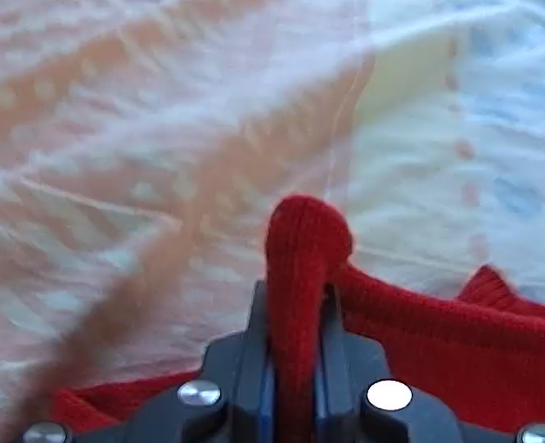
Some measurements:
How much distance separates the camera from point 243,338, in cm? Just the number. 9.9
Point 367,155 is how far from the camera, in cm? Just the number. 24.0
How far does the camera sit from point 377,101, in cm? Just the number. 26.3
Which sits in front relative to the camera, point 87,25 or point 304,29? point 87,25
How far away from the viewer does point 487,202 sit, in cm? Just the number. 23.7
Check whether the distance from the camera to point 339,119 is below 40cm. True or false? true
